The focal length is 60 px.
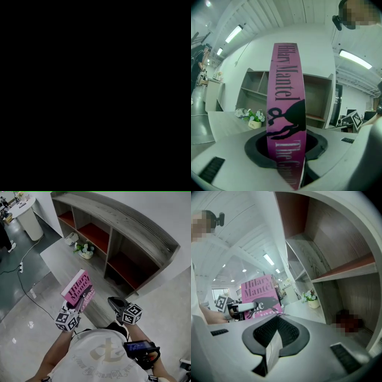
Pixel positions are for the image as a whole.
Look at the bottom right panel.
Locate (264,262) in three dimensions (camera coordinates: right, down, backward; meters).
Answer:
(-1.208, -1.379, -2.924)

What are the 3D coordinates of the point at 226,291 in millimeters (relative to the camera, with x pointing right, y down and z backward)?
(-3768, 351, -2344)

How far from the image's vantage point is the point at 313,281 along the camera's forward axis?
245mm

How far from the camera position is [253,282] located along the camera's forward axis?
9.39 inches

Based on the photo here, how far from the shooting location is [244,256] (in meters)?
1.596

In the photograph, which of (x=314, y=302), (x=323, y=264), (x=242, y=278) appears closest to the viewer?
(x=323, y=264)

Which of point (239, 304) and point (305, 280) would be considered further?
point (305, 280)

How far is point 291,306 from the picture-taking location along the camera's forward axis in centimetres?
87.0

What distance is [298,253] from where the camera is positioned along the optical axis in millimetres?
269

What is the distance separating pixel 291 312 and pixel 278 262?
133.17 inches

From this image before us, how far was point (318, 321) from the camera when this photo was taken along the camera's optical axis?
335 mm

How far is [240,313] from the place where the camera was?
0.180m

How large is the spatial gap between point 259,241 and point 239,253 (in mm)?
822

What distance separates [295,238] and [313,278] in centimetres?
24.7

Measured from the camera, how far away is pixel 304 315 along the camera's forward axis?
0.486m

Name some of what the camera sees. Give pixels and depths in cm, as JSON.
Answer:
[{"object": "book", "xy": [256, 294], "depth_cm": 21.9}]

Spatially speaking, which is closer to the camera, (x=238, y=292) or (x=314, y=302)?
(x=314, y=302)

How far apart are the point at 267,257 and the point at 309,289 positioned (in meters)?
2.078
